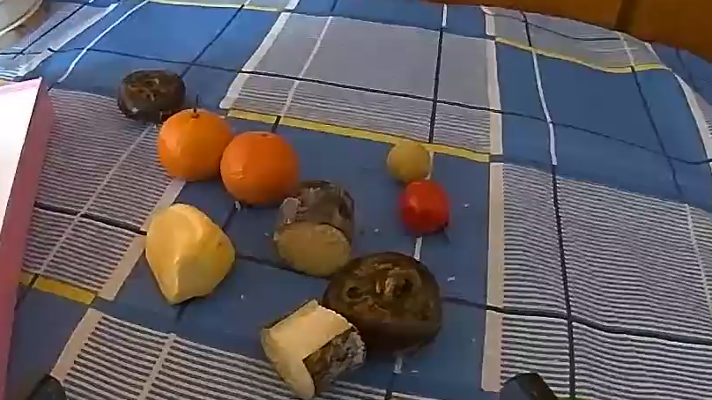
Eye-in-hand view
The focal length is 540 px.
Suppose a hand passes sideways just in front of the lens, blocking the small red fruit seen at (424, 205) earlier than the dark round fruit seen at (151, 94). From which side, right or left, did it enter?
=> Right.
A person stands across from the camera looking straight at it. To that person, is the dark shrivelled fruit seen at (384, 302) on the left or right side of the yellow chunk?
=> Left.
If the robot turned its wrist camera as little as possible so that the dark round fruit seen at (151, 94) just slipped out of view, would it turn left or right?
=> Right.
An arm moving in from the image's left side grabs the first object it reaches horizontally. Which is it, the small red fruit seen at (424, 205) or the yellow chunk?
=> The yellow chunk.
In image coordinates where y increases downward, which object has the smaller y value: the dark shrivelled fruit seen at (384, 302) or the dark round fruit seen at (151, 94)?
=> The dark round fruit.
